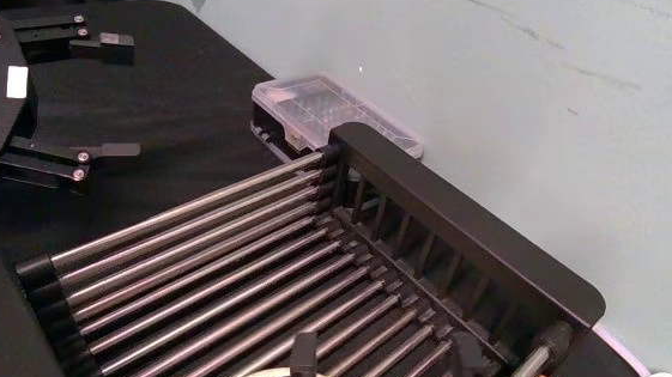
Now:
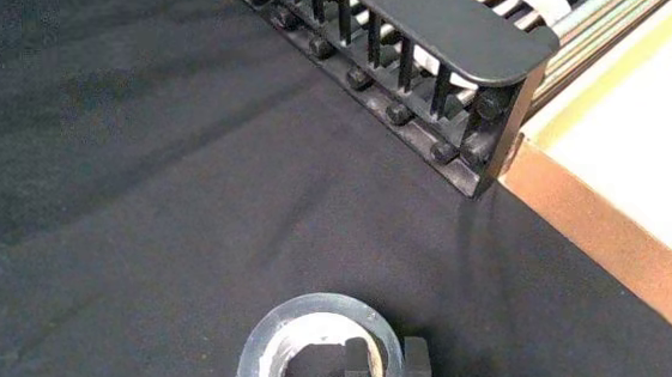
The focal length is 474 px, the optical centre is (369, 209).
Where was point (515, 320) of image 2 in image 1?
out of view
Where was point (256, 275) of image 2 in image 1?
out of view
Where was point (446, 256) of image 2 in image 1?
out of view
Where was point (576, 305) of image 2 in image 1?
out of view
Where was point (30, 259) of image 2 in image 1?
out of view
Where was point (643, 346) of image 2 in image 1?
out of view
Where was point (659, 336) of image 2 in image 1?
out of view
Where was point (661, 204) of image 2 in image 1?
out of view
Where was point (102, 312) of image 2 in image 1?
out of view
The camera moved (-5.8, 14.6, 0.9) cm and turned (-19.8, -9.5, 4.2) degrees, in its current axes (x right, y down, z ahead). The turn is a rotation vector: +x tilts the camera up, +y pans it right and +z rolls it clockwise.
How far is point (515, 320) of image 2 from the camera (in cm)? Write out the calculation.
Same point in image 1: out of view, so can't triangulate
Depth ≈ 19.5 cm
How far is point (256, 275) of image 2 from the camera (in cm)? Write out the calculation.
Same point in image 1: out of view, so can't triangulate
Depth ≈ 20.5 cm
